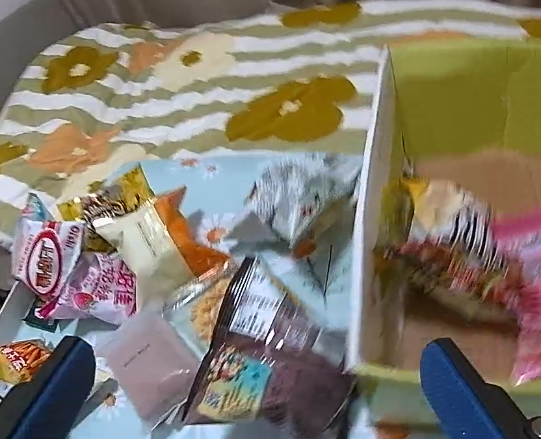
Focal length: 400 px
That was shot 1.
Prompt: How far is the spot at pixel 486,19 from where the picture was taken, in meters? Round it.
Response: 0.94

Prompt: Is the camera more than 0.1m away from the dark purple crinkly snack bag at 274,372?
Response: yes

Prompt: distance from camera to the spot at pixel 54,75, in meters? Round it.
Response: 1.21

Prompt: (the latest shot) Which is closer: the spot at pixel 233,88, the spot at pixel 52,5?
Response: spot at pixel 233,88

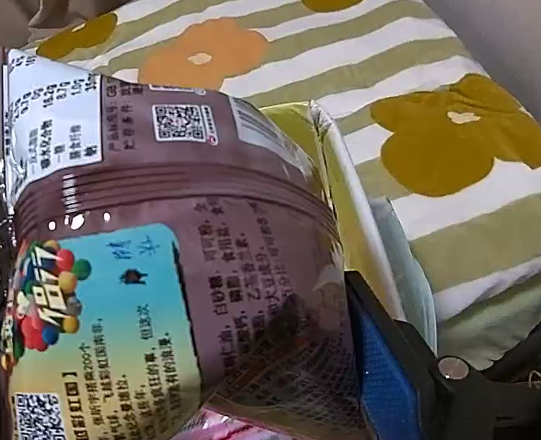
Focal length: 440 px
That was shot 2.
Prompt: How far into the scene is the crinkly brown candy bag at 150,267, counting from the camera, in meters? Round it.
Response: 0.07

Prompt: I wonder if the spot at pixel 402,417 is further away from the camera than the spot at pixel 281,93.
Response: no

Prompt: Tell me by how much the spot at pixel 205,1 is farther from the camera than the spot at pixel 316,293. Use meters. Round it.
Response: 0.90

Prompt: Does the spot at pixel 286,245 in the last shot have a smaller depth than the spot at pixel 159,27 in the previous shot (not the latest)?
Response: yes

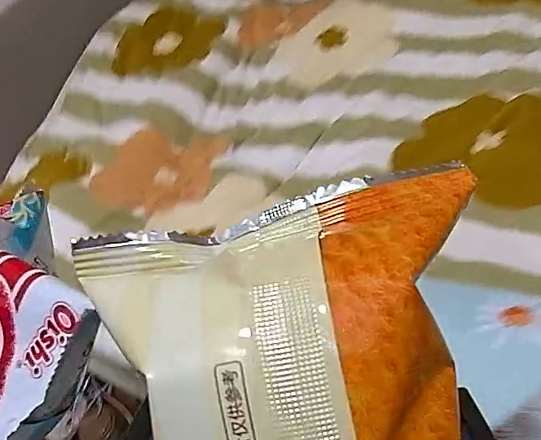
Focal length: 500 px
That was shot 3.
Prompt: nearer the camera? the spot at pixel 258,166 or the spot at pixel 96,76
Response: spot at pixel 258,166

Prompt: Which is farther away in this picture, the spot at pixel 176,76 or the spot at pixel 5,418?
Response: spot at pixel 176,76

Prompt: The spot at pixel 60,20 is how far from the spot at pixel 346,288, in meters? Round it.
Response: 1.42

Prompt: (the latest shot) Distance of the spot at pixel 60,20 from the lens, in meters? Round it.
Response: 1.24

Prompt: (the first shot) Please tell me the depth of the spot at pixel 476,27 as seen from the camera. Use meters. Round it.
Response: 0.92

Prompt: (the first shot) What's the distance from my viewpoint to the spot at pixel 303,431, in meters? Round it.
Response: 0.22

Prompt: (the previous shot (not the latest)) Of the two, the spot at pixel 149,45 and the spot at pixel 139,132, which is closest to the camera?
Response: spot at pixel 139,132

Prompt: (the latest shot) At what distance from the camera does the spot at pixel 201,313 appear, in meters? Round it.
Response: 0.09

